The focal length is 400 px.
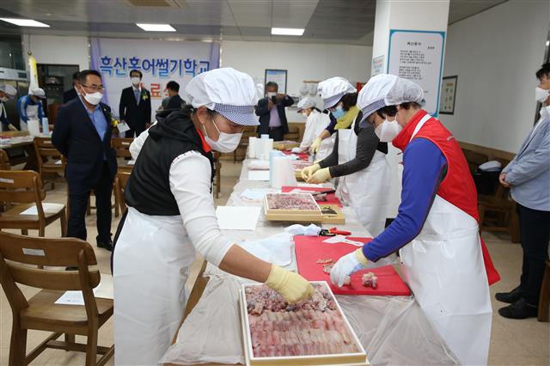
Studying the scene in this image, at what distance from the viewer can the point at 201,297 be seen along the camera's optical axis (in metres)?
1.29

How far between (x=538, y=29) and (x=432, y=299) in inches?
167

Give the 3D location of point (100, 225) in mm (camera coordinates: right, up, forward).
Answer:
(-1565, -383, 3594)

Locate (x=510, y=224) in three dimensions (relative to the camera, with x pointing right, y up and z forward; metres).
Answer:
(2.55, -0.45, 4.31)

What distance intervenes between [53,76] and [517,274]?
903cm

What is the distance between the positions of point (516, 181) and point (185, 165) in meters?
2.43

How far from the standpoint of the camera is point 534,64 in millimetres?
4285

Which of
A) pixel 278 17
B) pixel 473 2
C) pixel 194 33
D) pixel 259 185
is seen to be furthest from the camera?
pixel 194 33

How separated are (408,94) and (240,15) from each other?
516 centimetres

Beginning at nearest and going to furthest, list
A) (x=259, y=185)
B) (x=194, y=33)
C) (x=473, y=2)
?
(x=259, y=185), (x=473, y=2), (x=194, y=33)

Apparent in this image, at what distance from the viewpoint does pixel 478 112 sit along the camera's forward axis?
5.44 m

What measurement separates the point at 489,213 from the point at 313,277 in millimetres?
4211

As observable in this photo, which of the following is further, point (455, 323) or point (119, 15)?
point (119, 15)

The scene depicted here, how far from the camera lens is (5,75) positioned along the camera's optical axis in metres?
7.72

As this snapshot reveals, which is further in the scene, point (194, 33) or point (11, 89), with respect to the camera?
point (194, 33)

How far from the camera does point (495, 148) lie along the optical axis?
16.4 ft

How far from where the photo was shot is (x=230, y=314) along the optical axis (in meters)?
1.19

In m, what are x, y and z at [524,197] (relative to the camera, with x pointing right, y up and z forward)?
(1.65, -0.09, 2.64)

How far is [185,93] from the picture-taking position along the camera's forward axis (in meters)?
1.37

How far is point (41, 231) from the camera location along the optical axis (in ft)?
9.53

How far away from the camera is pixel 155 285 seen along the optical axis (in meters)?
1.38

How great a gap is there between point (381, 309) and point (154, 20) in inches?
259

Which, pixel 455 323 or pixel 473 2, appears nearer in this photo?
pixel 455 323
